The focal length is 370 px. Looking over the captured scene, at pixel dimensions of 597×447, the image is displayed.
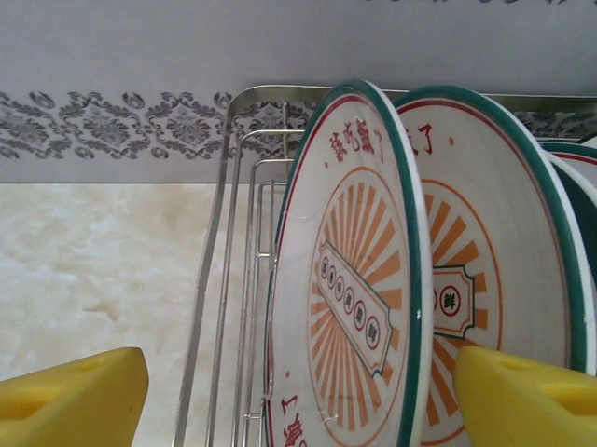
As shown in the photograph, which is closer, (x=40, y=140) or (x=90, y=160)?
(x=40, y=140)

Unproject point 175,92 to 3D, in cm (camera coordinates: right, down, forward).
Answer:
(-7.9, -8.7, 23.5)

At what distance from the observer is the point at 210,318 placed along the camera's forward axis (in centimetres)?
28.1

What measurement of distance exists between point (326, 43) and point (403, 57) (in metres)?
0.046

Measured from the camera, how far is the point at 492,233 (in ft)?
0.409

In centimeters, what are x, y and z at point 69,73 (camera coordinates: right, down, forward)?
(-13.8, -9.3, 21.9)

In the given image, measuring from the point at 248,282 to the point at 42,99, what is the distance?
0.189 metres

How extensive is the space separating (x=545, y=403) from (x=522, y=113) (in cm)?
25.0

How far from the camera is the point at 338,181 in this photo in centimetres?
18.1

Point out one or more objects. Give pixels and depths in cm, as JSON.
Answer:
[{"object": "dish rack", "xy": [229, 279], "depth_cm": 29.4}]

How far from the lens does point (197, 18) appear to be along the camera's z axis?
0.190 metres

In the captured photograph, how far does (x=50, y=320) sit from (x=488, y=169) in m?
0.309

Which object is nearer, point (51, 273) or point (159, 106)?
point (159, 106)

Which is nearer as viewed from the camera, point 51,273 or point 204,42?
point 204,42

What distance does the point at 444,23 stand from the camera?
0.194 metres

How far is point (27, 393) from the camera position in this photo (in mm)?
70

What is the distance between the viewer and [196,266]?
0.974 ft

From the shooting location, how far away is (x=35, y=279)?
28.9 cm
